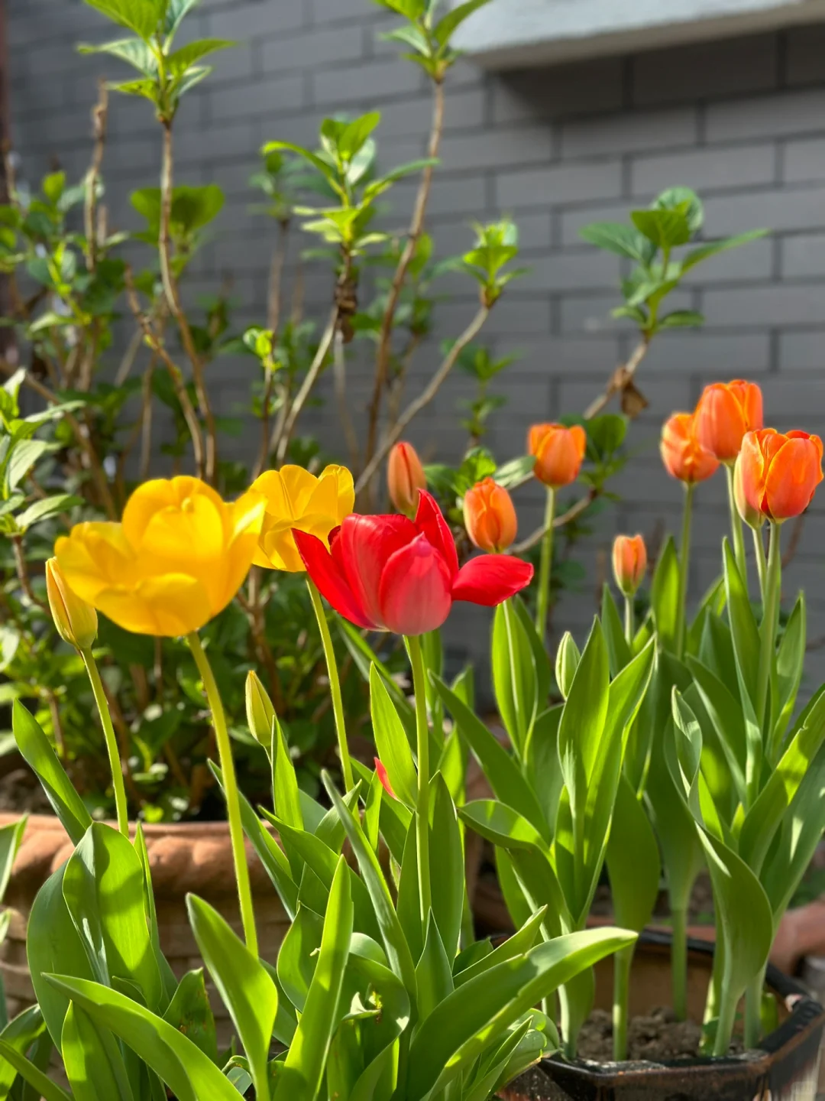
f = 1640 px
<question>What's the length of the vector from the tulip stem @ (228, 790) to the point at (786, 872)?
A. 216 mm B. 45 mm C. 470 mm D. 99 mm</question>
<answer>C</answer>
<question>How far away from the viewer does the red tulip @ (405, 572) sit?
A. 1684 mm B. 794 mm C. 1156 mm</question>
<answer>B</answer>
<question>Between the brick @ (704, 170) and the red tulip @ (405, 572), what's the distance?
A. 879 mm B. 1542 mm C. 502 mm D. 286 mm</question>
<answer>B</answer>
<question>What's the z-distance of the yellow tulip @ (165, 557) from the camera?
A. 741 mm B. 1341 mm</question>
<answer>A</answer>
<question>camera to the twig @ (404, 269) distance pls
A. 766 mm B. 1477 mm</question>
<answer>B</answer>
